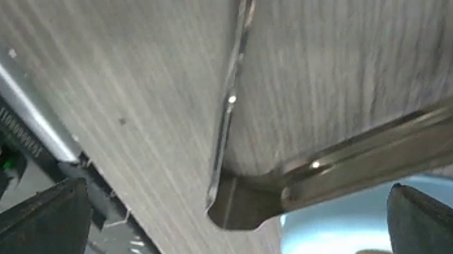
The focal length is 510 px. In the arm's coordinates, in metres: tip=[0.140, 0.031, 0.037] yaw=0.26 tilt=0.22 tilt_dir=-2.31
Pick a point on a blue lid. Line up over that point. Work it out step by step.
Blue lid: pixel (323, 235)
Going straight down, the gripper lands at: (255, 107)
Offset right in the picture: about 0.031 m
Offset up in the picture: about -0.044 m
Picture right, in the arm's axes = (cos(yaw), sin(yaw)) = (cos(0.26), sin(0.26)) = (0.966, 0.257)
Picture up, in the arm's axes = (-sin(yaw), cos(yaw)) = (-0.257, 0.966)
Move = offset right * picture right + offset up * picture up = 0.031 * (0.966, 0.257) + (-0.044) * (-0.257, 0.966) = (0.041, -0.035) m
New position = tip + move = (0.140, 0.031) + (0.041, -0.035) = (0.181, -0.004) m
Distance to move = sqrt(0.041^2 + (-0.035)^2) = 0.054 m
Already lined up (within 0.02 m)? 0.054 >= 0.02, so no
